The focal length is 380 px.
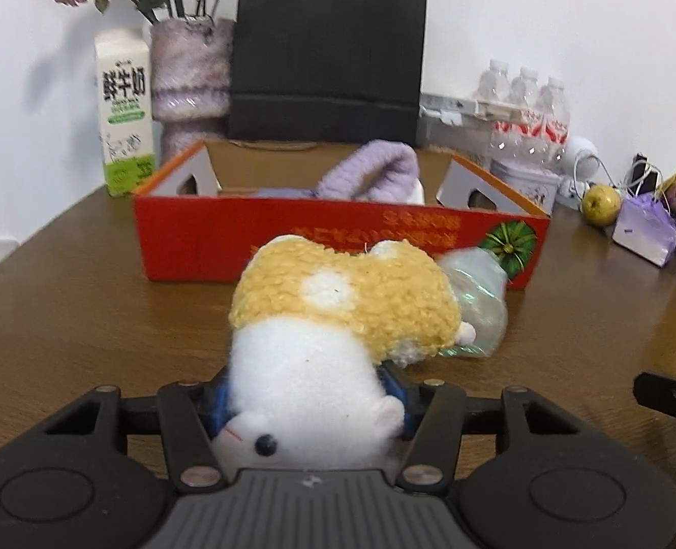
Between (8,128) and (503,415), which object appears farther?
(8,128)

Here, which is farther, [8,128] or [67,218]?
[8,128]

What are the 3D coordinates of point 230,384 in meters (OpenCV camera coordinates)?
(-0.033, 0.035, 0.112)

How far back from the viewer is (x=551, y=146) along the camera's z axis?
1.833ft

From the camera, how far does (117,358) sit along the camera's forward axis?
198 mm

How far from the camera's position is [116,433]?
0.071 metres

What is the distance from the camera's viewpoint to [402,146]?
313 mm

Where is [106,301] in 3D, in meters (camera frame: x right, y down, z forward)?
(-0.172, 0.020, 0.246)

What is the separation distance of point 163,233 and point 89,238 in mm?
158

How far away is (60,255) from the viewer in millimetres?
298

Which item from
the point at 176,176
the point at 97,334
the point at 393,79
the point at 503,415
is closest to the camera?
the point at 503,415

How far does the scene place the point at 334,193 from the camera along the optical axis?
312 millimetres

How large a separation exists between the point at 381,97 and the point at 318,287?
409 millimetres

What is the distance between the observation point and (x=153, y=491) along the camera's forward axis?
0.165 ft

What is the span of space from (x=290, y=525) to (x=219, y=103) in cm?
51.2

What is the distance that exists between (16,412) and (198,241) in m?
0.171

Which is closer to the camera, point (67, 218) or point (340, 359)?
point (340, 359)

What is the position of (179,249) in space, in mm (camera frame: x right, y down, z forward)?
(-114, -18, 257)

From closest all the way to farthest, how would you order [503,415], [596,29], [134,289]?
[503,415], [134,289], [596,29]

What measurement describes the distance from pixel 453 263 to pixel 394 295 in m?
0.088

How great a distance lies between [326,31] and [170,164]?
276 millimetres

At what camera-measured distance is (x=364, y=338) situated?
0.134m

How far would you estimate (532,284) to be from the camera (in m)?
0.325
